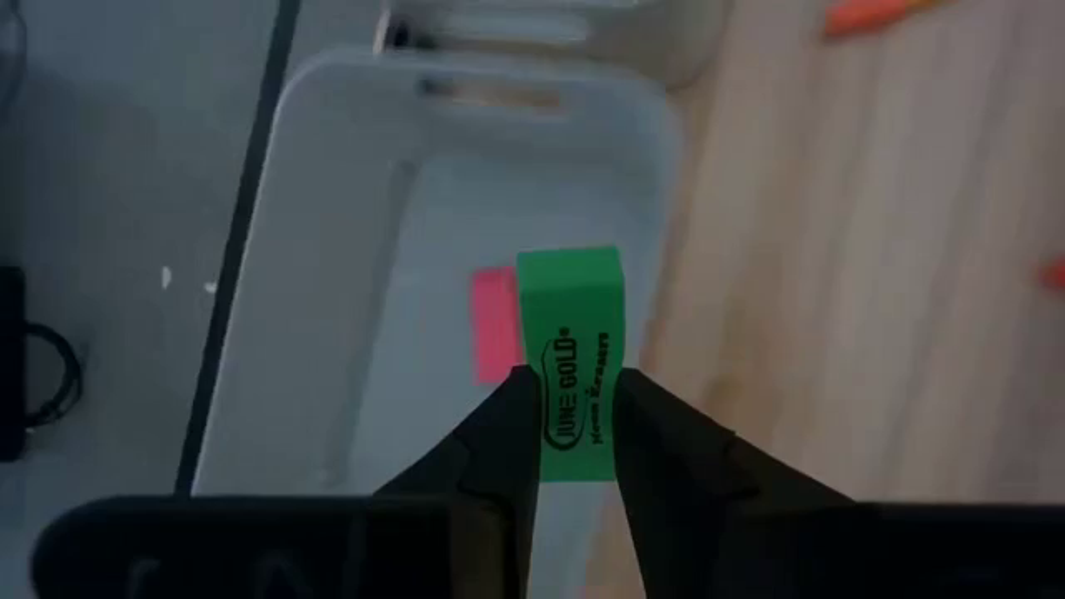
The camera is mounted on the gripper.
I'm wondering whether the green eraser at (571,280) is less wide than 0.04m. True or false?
true

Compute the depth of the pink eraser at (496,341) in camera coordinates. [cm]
22.7cm from the camera.

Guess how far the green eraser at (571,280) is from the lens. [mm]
94mm or so.

